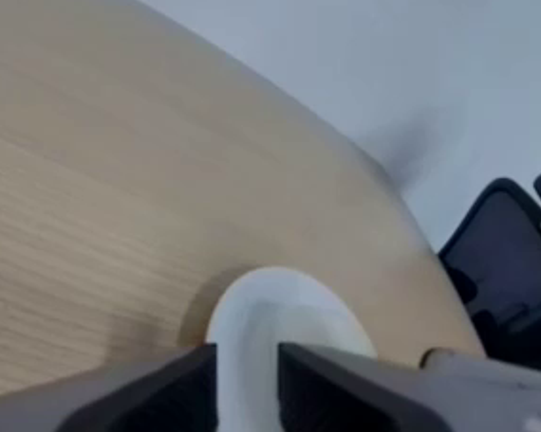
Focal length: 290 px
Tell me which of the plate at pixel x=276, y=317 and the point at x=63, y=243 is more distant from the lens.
plate at pixel x=276, y=317
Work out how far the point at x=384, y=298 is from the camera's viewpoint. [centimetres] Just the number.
32.8
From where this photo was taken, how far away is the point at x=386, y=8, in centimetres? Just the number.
52.2
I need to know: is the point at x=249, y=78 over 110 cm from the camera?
nope
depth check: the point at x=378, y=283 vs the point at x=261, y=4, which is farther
point at x=261, y=4
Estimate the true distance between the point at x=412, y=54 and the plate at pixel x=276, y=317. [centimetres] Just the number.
69.9
